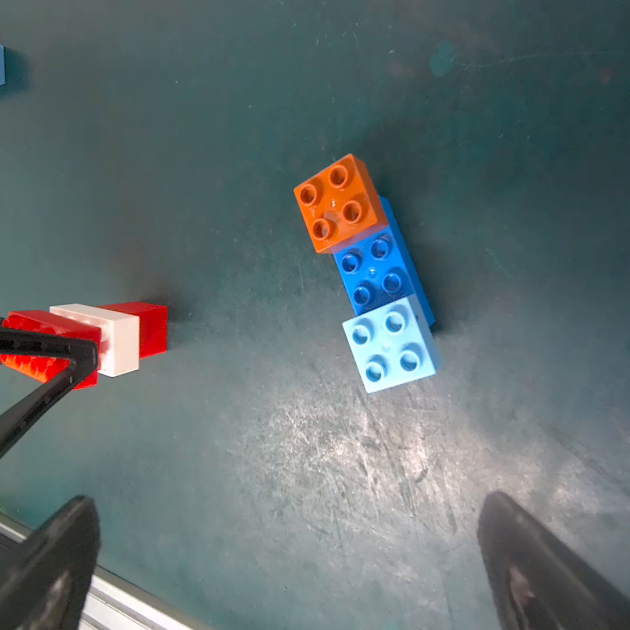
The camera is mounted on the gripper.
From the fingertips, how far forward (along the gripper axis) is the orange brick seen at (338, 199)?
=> about 0.116 m
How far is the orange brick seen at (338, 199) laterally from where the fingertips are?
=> right 0.028 m
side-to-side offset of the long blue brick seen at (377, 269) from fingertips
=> right 0.049 m
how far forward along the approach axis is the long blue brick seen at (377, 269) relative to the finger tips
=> about 0.115 m
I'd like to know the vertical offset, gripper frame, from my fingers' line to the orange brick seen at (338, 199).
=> up 0.047 m
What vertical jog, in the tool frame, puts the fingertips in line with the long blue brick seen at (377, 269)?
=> up 0.015 m
